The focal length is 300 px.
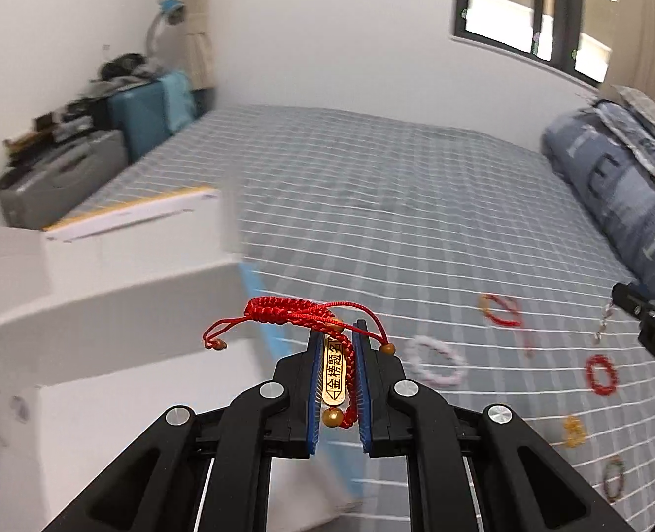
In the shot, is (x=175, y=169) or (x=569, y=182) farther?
(x=569, y=182)

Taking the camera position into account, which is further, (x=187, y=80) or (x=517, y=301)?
(x=187, y=80)

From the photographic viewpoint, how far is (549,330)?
1.219 feet

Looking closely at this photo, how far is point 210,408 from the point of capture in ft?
0.907

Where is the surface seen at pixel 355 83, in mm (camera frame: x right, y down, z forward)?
(102, -707, 1016)

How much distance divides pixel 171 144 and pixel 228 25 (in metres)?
0.591

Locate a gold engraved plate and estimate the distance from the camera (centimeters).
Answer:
(334, 376), 10.7 centimeters

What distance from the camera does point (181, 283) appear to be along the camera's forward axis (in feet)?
0.870

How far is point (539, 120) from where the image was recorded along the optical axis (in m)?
0.907

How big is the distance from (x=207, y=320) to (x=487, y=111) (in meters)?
1.199

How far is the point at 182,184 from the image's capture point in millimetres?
696

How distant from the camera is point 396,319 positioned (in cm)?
39.2

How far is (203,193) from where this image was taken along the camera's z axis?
471 millimetres

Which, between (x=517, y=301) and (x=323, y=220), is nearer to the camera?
(x=517, y=301)

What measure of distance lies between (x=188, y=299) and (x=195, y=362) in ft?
0.288

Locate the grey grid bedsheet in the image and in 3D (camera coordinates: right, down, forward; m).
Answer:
(389,194), at (0.147, -0.171, 0.700)

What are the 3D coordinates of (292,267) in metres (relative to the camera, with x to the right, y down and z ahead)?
(-0.055, 0.002, 0.467)

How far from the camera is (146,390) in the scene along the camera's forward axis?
277 mm

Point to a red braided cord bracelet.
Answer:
[300, 312]

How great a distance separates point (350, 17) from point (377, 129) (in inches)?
18.63

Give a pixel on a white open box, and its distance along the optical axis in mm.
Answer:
[108,332], 253 mm
